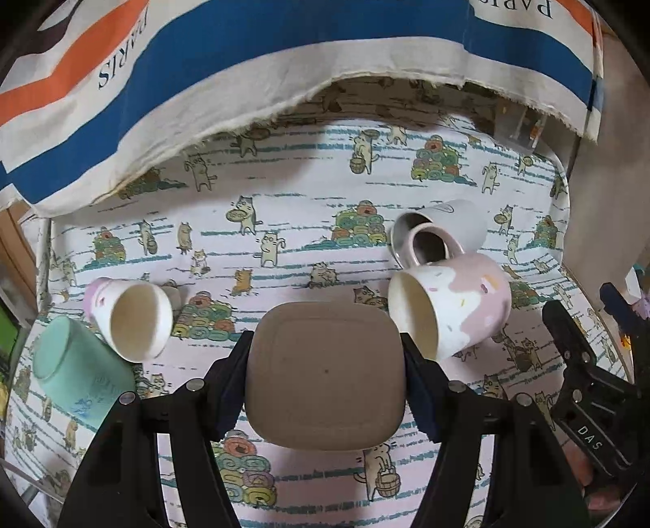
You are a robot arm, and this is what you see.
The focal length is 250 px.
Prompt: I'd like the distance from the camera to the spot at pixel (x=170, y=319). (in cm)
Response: 22.0 centimeters

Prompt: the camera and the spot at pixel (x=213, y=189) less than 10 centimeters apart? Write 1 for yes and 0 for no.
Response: 0

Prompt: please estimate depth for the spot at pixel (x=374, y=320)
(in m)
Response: 0.099 meters

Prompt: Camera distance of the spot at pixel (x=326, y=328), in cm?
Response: 9.7 centimeters

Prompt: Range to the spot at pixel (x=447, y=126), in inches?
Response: 11.1 inches

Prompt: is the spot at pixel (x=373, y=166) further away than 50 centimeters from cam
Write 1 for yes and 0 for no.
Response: 0

